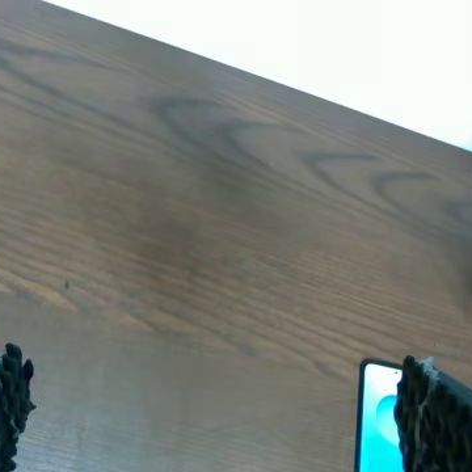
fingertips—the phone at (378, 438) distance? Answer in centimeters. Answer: Approx. 39.6 cm.
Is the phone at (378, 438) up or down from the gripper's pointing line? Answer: Down.
